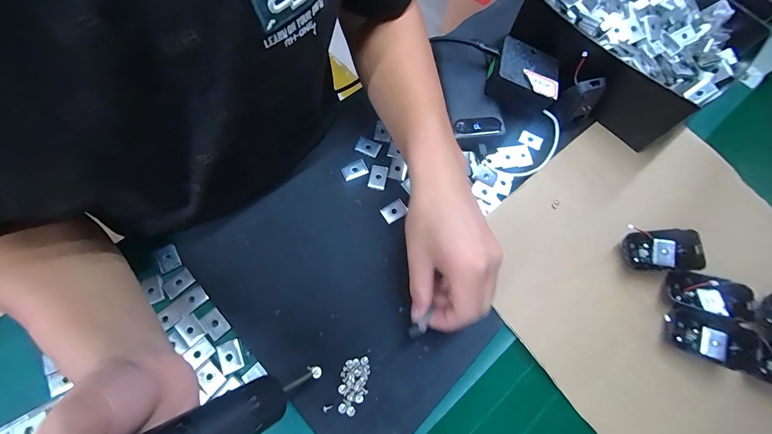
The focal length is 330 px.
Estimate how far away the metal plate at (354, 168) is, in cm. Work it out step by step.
Endpoints: (342, 175), (366, 165)
Physical size ≈ 3.0 cm
Apparent size = √((366 - 342)² + (175 - 165)²) = 26 px
Depth = focal length × physical size / apparent size = 330 × 3.0 / 26 = 38.1 cm
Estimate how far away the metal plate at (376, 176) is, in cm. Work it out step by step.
Endpoints: (380, 165), (375, 189)
Physical size ≈ 2.9 cm
Apparent size = √((380 - 375)² + (189 - 165)²) = 25 px
Depth = focal length × physical size / apparent size = 330 × 2.9 / 25 = 38.3 cm
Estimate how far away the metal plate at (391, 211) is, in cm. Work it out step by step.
Endpoints: (384, 218), (405, 205)
Physical size ≈ 2.9 cm
Apparent size = √((405 - 384)² + (218 - 205)²) = 25 px
Depth = focal length × physical size / apparent size = 330 × 2.9 / 25 = 38.3 cm
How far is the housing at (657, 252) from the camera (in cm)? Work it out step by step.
Endpoints: (619, 250), (703, 249)
Physical size ≈ 9.0 cm
Apparent size = √((703 - 619)² + (250 - 249)²) = 84 px
Depth = focal length × physical size / apparent size = 330 × 9.0 / 84 = 35.4 cm
